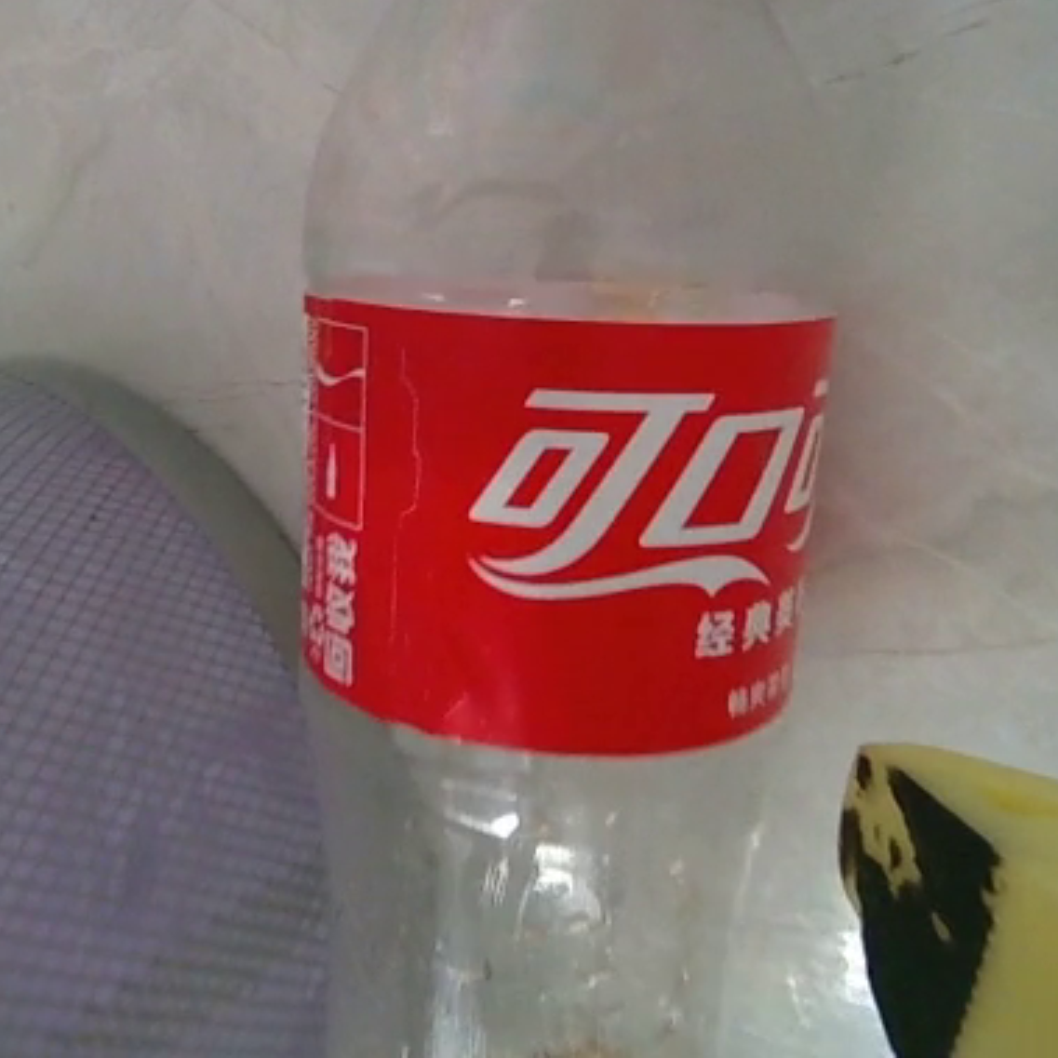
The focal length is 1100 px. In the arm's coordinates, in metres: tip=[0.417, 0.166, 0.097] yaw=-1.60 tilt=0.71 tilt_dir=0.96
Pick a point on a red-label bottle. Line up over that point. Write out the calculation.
Red-label bottle: pixel (573, 529)
Where the gripper would land: (534, 713)
Offset right in the image ≈ 0.003 m
Offset up in the image ≈ 0.019 m
Image right, in the arm's axes = (cos(yaw), sin(yaw)) = (cos(-1.60), sin(-1.60)) = (-0.029, -1.000)
Image up, in the arm's axes = (-sin(yaw), cos(yaw)) = (1.000, -0.029)
Move = offset right × image right + offset up × image up = 0.003 × (-0.029, -1.000) + 0.019 × (1.000, -0.029) = (0.019, -0.004) m
New position = tip + move = (0.417, 0.166) + (0.019, -0.004) = (0.436, 0.162) m
Distance to move = √(0.019² + (-0.004)²) = 0.019 m
Lined up before moving (within 0.02 m)? 0.019 < 0.02, so yes
